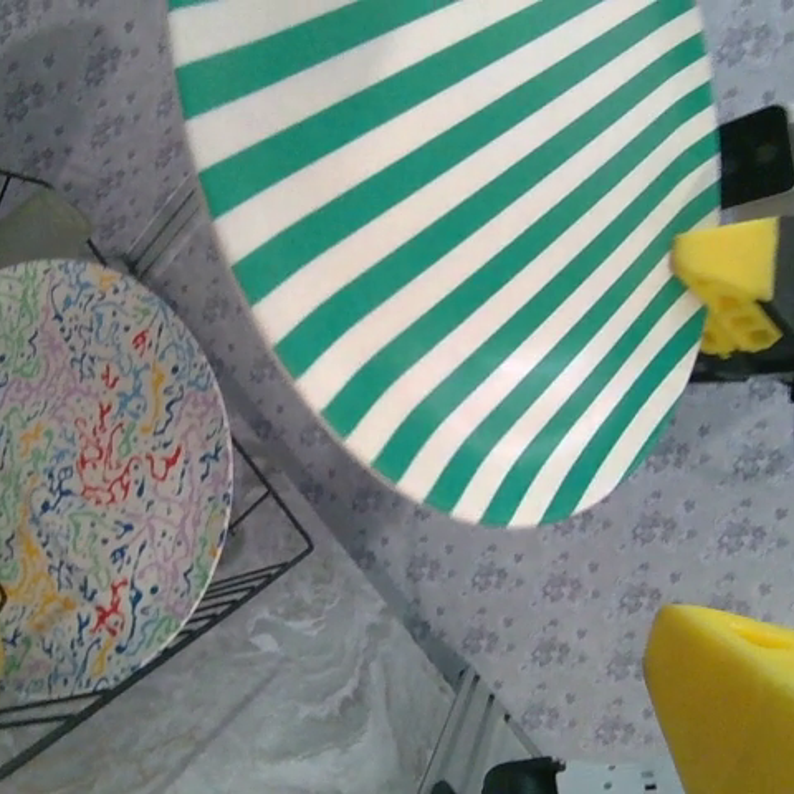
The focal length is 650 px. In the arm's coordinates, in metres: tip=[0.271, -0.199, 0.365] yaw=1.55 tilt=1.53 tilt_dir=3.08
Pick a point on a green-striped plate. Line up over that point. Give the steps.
Green-striped plate: pixel (454, 189)
Spot straight below the gripper: below the picture
Offset right in the picture ≈ 0.003 m
Offset up in the picture ≈ 0.126 m
Picture right, in the arm's axes = (cos(yaw), sin(yaw)) = (cos(1.55), sin(1.55)) = (0.021, 1.000)
Picture up, in the arm's axes = (-sin(yaw), cos(yaw)) = (-1.000, 0.021)
Move = offset right · picture right + offset up · picture up = 0.003 · (0.021, 1.000) + 0.126 · (-1.000, 0.021) = (-0.126, 0.006) m
Goal = tip + move = (0.271, -0.199) + (-0.126, 0.006) = (0.145, -0.193) m
Distance to move = √((-0.126)² + 0.006²) = 0.126 m
Already lined up (within 0.02 m)? 0.126 ≥ 0.02, so no
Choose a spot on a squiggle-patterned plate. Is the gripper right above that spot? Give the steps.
Squiggle-patterned plate: pixel (57, 404)
Spot straight below the gripper: below the picture
Offset right in the picture ≈ -0.046 m
Offset up in the picture ≈ 0.270 m
Picture right, in the arm's axes = (cos(yaw), sin(yaw)) = (cos(1.55), sin(1.55)) = (0.021, 1.000)
Picture up, in the arm's axes = (-sin(yaw), cos(yaw)) = (-1.000, 0.021)
Move = offset right · picture right + offset up · picture up = -0.046 · (0.021, 1.000) + 0.270 · (-1.000, 0.021) = (-0.271, -0.040) m
Goal = tip + move = (0.271, -0.199) + (-0.271, -0.040) = (0.000, -0.239) m
Distance to move = √((-0.271)² + (-0.040)²) = 0.274 m
Lined up (within 0.02 m)? 0.274 ≥ 0.02, so no
